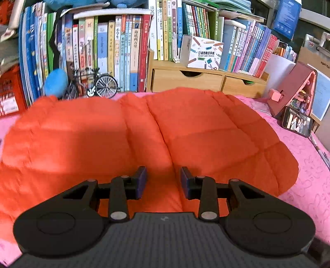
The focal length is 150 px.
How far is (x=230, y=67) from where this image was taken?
0.46 metres

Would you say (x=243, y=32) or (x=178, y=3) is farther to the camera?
(x=243, y=32)

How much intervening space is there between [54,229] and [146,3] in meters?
0.49

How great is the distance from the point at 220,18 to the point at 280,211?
0.53 meters

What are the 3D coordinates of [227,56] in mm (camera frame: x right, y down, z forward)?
(210, -255, 433)

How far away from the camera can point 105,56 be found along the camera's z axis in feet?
1.18

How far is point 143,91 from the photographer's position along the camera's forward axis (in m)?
0.42

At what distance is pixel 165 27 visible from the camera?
36.8 cm

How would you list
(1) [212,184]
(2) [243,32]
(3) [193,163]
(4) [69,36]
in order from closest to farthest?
(1) [212,184]
(3) [193,163]
(4) [69,36]
(2) [243,32]

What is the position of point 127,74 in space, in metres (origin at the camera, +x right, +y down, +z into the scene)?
(-0.105, -0.165, 0.405)

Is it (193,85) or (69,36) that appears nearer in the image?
(69,36)

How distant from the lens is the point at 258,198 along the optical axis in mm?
63

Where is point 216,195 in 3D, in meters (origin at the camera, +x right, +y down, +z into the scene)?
(0.028, 0.033, 0.074)

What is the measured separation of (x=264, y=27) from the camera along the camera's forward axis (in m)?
0.39

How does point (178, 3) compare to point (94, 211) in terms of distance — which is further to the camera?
point (178, 3)

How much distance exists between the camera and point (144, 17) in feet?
0.95

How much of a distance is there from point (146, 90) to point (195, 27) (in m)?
0.26

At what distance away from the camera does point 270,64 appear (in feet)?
1.55

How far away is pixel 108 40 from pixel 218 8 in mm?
363

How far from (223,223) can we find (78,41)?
43.5 centimetres

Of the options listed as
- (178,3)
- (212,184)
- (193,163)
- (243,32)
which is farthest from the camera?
(243,32)

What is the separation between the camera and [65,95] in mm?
324

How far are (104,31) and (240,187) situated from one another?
1.444 ft
